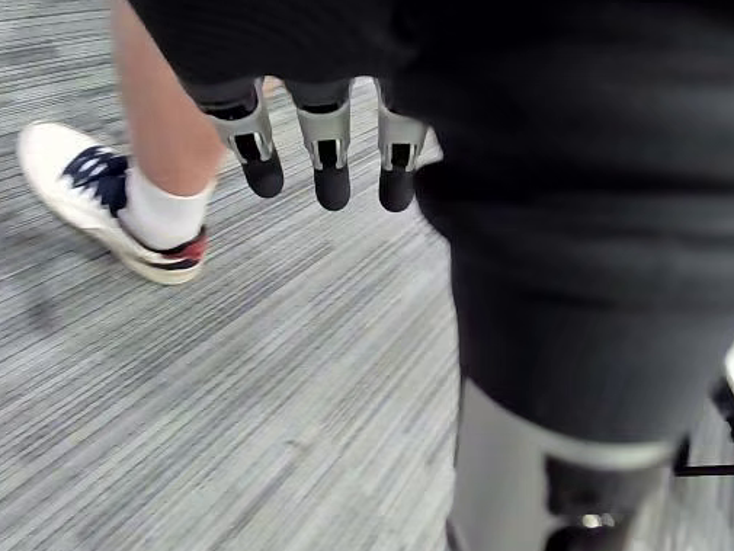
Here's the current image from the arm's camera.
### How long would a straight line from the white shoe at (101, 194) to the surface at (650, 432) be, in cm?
55.9 centimeters.

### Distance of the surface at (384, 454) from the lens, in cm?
65.9 centimeters.

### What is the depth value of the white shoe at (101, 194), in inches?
19.3 inches.

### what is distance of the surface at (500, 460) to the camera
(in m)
0.080 meters.

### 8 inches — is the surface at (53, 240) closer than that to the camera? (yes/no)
No.

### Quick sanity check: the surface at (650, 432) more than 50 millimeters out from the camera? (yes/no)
Yes.

